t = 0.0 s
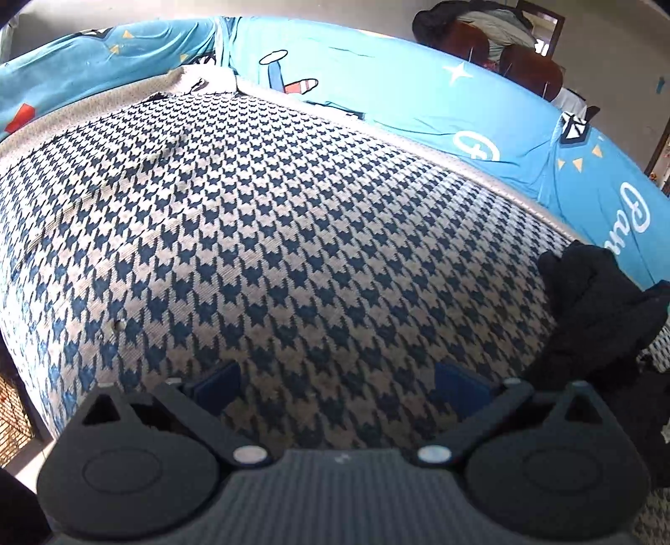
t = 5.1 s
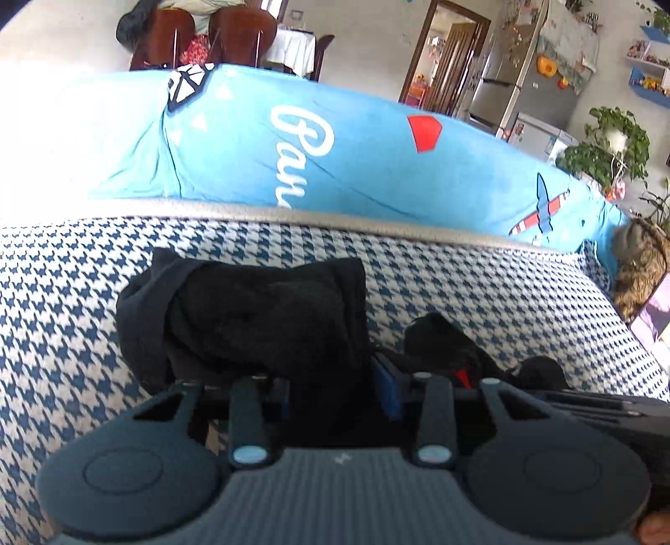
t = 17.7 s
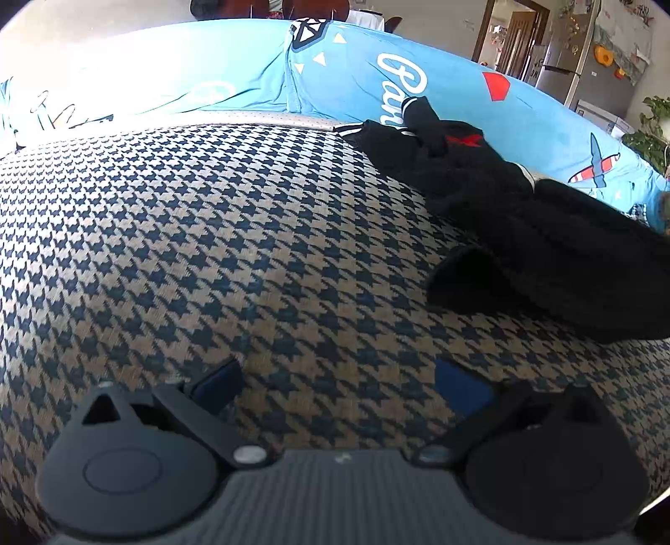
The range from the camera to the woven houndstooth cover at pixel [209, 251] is 215 mm.
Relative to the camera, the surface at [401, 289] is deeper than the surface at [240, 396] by 76 mm.
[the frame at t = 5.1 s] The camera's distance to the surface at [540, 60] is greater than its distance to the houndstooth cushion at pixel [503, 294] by 990 mm.
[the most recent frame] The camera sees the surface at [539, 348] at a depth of 198 mm.
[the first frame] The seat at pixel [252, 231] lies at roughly 239 mm from the camera.
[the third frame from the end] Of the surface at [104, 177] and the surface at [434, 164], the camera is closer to the surface at [104, 177].
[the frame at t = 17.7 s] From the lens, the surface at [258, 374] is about 155 mm away.
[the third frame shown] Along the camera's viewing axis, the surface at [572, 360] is 194 mm out.
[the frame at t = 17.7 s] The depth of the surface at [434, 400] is 161 mm.
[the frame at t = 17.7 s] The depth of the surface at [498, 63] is 3209 mm.
